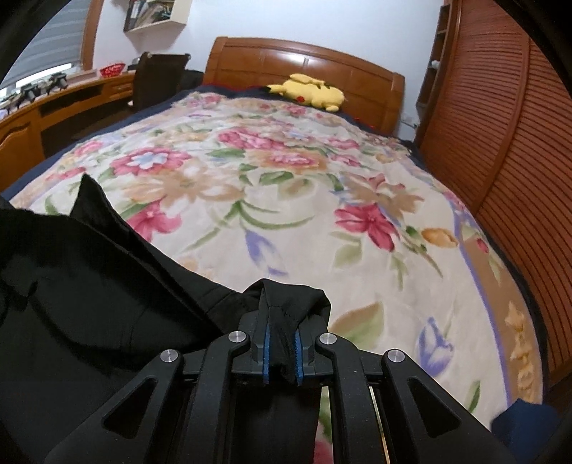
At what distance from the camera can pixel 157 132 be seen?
0.609 m

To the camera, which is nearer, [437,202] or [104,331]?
[104,331]

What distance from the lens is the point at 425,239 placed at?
1.318ft

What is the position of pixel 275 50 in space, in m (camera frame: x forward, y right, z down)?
(1.202, -0.066, -1.319)

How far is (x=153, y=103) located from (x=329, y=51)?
1226mm

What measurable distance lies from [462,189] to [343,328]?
2.942 ft

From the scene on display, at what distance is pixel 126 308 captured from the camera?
0.482ft

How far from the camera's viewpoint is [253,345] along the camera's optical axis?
0.074m

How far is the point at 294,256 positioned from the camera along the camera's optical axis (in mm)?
310

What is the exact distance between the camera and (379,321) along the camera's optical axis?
0.240 metres

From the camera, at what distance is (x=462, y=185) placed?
2.345 ft

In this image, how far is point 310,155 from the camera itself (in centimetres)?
66.2

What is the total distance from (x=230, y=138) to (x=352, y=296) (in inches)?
23.86

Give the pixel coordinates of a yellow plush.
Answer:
(311, 93)

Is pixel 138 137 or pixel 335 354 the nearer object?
pixel 335 354

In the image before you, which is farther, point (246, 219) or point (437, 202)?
point (437, 202)

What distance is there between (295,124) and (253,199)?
772 mm

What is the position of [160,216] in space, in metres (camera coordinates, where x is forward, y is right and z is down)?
(0.315, -0.201, -0.026)
